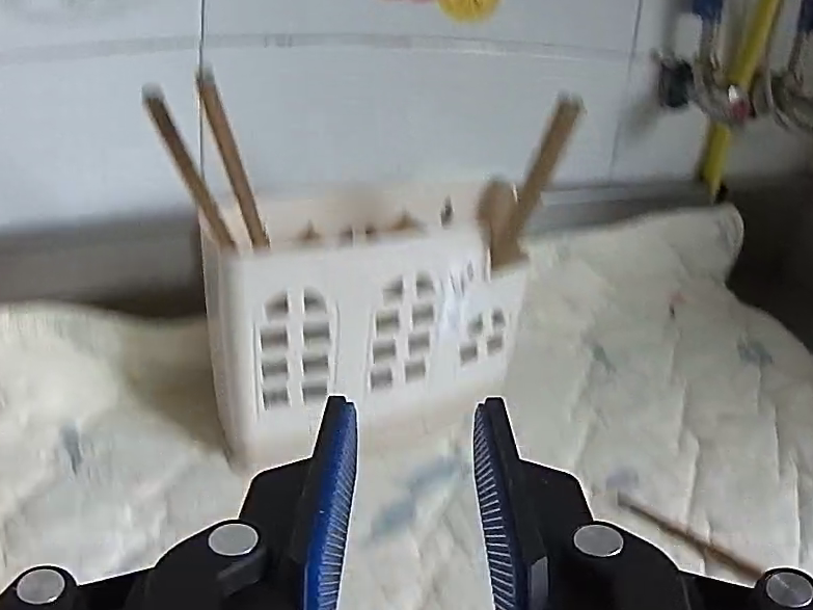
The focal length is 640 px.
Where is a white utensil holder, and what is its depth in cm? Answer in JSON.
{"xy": [387, 311], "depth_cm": 33.8}
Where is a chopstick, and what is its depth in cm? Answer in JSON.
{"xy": [151, 100], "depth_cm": 22.3}
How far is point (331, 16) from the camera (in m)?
0.38
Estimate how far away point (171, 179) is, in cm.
38.4
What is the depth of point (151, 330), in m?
0.37
